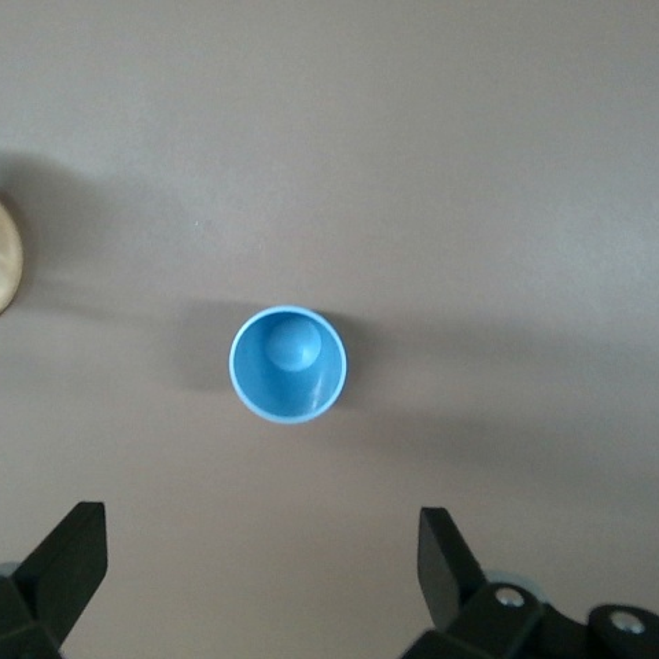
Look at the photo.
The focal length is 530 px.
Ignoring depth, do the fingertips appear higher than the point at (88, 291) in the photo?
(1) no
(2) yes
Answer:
(1)
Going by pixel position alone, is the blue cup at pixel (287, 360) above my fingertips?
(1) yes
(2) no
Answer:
(1)
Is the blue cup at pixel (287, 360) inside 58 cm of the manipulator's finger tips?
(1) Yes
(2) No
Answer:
(1)
